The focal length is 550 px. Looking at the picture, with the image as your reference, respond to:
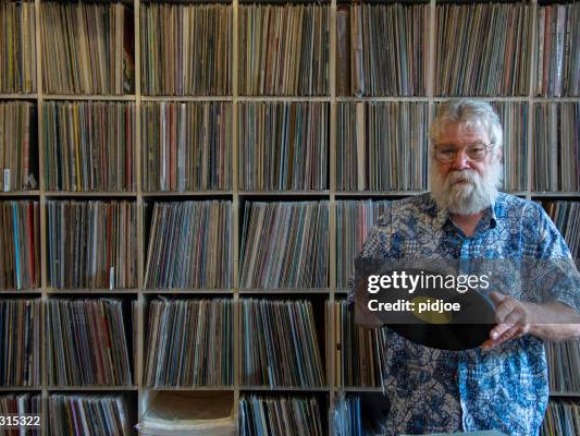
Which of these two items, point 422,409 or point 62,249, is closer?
point 422,409

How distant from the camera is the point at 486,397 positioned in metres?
1.32

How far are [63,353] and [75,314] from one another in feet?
0.51

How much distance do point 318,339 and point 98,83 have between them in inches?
49.8

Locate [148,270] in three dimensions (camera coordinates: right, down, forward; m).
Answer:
(-0.53, 0.20, 2.07)

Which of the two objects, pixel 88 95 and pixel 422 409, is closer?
pixel 422 409

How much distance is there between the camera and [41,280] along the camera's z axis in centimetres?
206

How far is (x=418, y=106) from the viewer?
2.01 m

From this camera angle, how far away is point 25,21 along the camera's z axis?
6.64 ft

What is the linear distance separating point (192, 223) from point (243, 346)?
50 cm

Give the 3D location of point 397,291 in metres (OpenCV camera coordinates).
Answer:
(0.21, 0.14, 1.07)

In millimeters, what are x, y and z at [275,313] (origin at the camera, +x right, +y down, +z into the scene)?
(-53, 357, 2063)

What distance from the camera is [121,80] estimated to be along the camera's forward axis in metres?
2.05

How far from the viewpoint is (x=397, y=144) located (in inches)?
79.8

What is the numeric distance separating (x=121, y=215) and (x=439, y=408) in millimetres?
1310

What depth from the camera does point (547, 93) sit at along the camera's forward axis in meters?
1.99

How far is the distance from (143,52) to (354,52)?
776mm

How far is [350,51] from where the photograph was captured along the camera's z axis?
2025 millimetres

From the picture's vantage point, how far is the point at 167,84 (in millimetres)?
2041

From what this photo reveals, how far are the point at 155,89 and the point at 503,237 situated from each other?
134 cm

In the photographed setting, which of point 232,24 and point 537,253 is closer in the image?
point 537,253
